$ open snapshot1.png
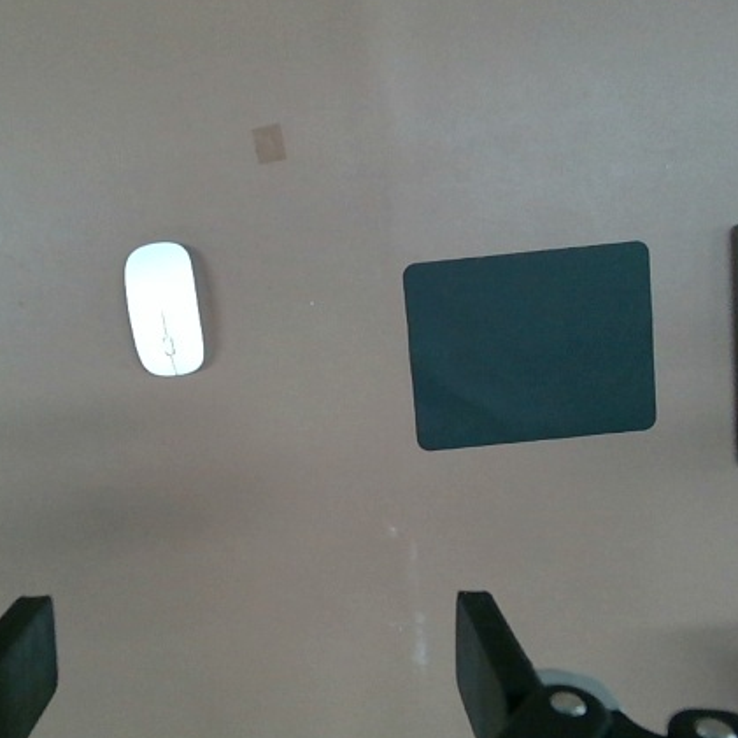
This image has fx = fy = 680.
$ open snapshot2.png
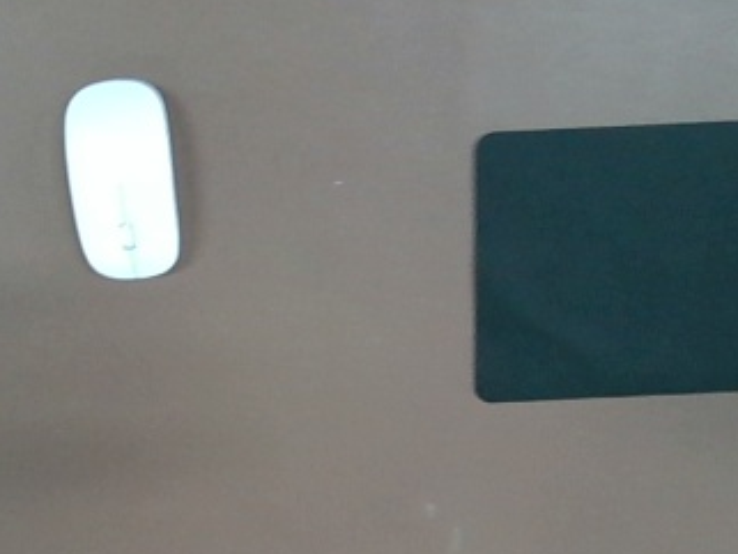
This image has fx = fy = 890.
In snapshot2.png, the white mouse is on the left.
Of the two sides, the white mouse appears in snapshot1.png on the left.
